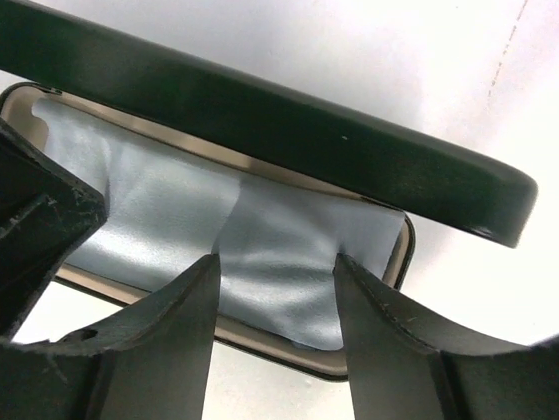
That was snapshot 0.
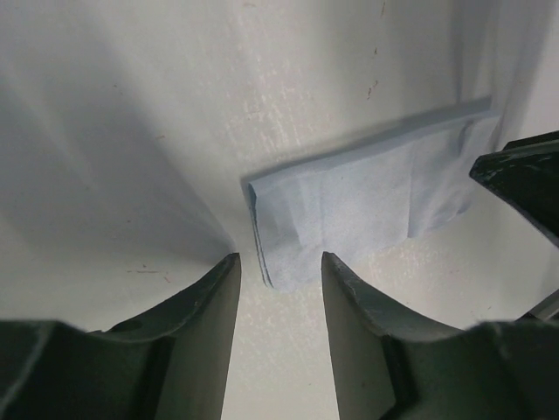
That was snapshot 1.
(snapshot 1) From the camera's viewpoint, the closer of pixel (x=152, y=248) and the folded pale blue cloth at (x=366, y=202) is pixel (x=152, y=248).
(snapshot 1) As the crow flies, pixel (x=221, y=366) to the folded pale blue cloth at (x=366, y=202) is 104 mm.
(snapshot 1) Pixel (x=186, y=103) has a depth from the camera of 116 mm.
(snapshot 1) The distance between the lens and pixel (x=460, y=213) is 211 mm.
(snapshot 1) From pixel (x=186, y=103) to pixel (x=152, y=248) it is 57 mm.
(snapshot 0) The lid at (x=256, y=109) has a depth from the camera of 98 mm.
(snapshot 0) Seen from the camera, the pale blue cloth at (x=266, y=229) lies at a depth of 150 mm.
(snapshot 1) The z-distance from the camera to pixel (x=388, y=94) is 149 mm.
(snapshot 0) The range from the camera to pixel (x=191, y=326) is 103 mm.
